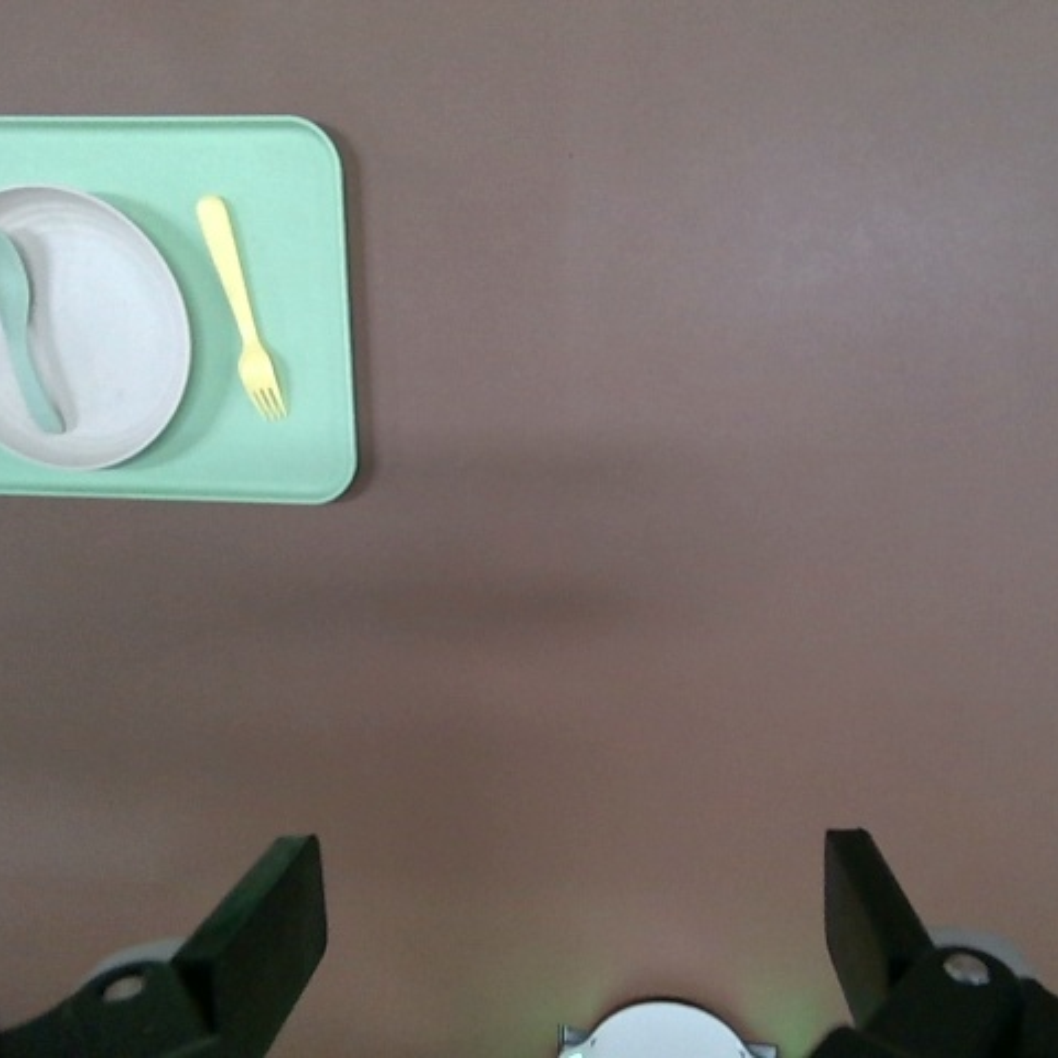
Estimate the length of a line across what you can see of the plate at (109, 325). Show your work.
Physical span ~ 19.7 cm
Edges: (57, 188), (57, 466)
Apparent span = 466 - 188 = 278 px
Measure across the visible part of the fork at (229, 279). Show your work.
Physical span ~ 15.8 cm
Edges: (205, 196), (271, 420)
Apparent span = sqrt((271 - 205)**2 + (420 - 196)**2) = 234 px
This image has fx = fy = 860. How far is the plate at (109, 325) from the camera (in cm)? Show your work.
Distance = focal length * physical span / apparent span = 860 * 19.7 / 278 = 60.9 cm
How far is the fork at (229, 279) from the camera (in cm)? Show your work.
Distance = focal length * physical span / apparent span = 860 * 15.8 / 234 = 58.1 cm
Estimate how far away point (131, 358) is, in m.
0.619
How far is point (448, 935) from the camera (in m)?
0.716
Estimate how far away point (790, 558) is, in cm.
61.4
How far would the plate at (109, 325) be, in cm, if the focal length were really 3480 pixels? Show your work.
Distance = focal length * physical span / apparent span = 3480 * 19.7 / 278 = 246.6 cm
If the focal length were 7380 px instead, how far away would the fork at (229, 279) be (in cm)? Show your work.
Distance = focal length * physical span / apparent span = 7380 * 15.8 / 234 = 498.3 cm
